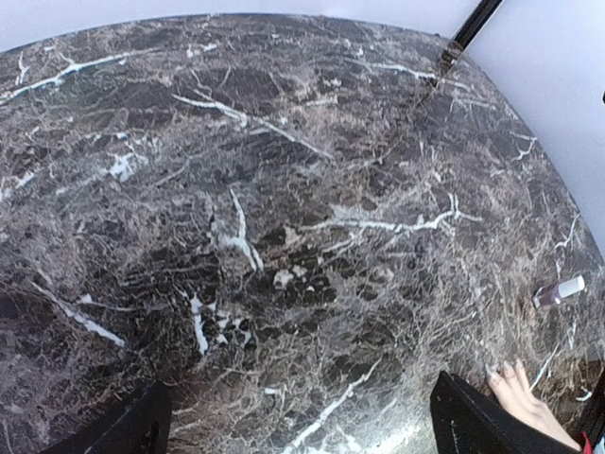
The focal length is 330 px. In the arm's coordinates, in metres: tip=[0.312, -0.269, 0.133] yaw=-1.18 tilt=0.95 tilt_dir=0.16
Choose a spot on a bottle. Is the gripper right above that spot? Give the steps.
Bottle: pixel (549, 295)
Going straight down, the gripper lands at: (244, 394)
Offset right in the image ≈ 0.336 m
Offset up in the image ≈ 0.072 m
Image right, in the arm's axes = (cos(yaw), sin(yaw)) = (cos(-1.18), sin(-1.18)) = (0.381, -0.925)
Image up, in the arm's axes = (-sin(yaw), cos(yaw)) = (0.925, 0.381)
Move = offset right × image right + offset up × image up = 0.336 × (0.381, -0.925) + 0.072 × (0.925, 0.381) = (0.195, -0.283) m
New position = tip + move = (0.312, -0.269) + (0.195, -0.283) = (0.507, -0.552) m
Distance to move = √(0.195² + (-0.283)²) = 0.344 m
Lined up (within 0.02 m)? 0.344 ≥ 0.02, so no
